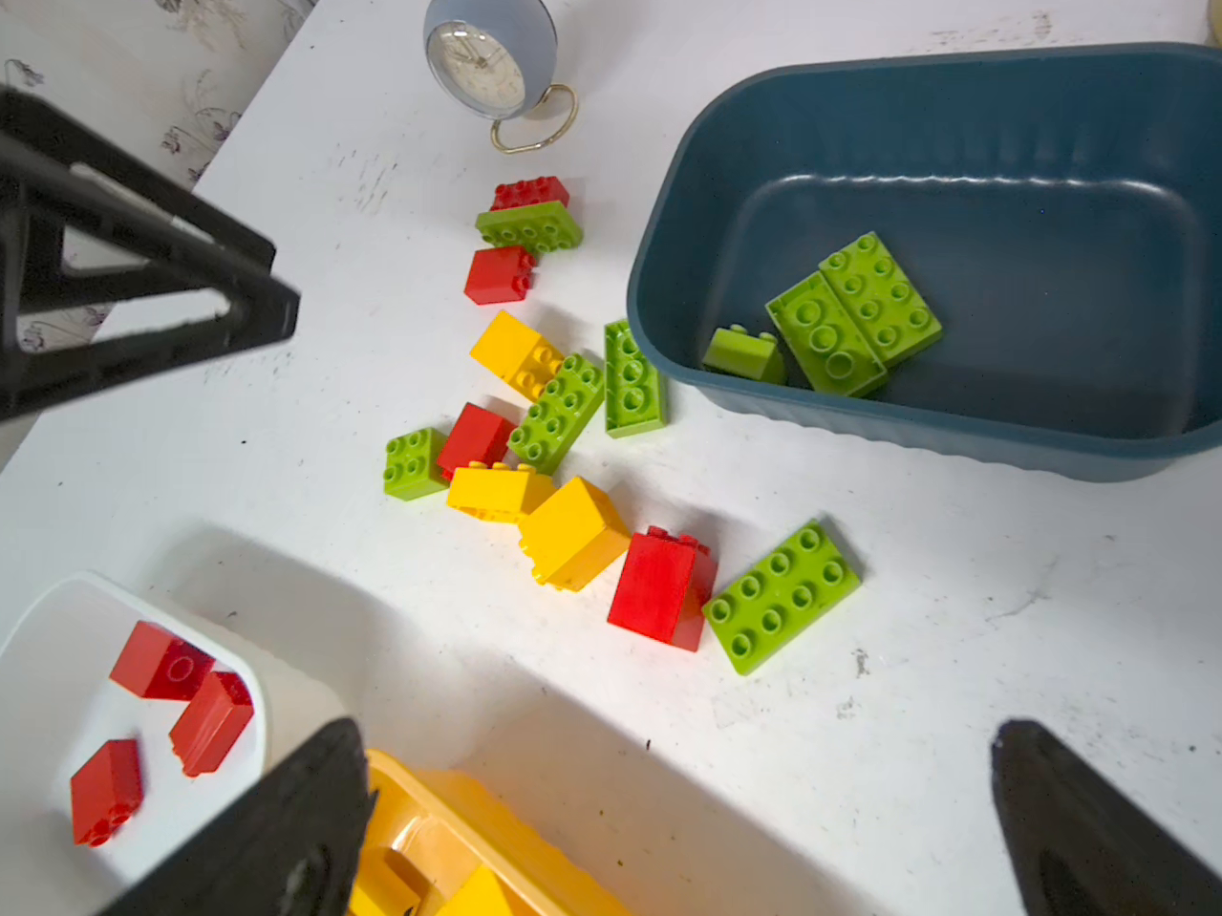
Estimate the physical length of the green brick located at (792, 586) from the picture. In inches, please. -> Looks like 2.5 inches.
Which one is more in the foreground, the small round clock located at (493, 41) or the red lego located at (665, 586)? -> The nearer one is the red lego.
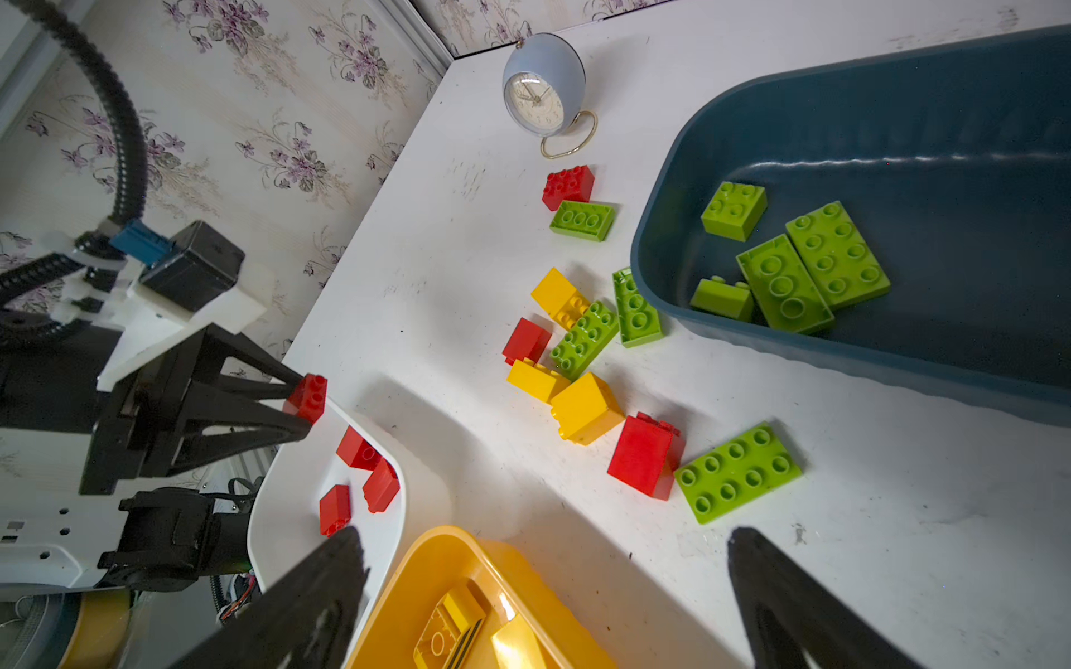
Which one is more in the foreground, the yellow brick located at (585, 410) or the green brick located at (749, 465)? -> The nearer one is the green brick.
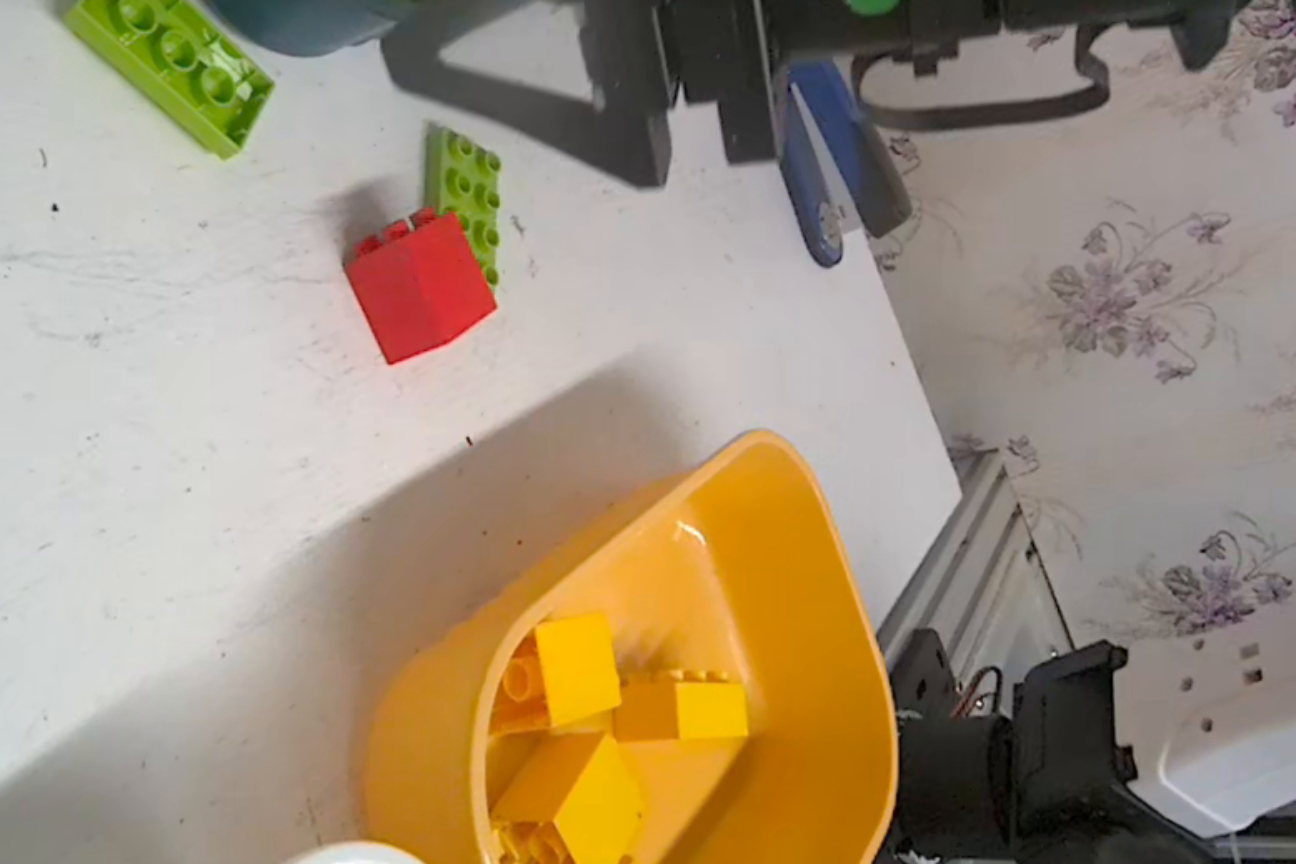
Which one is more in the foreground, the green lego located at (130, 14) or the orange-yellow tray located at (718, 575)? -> The nearer one is the green lego.
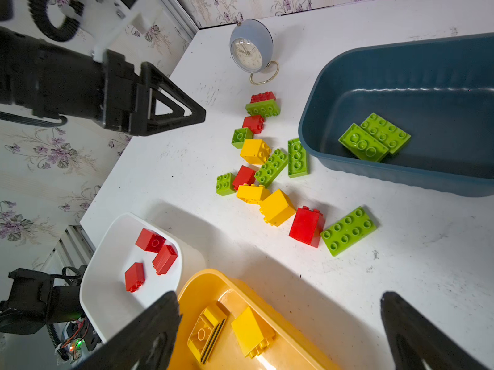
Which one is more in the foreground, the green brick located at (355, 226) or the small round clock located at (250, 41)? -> The nearer one is the green brick.
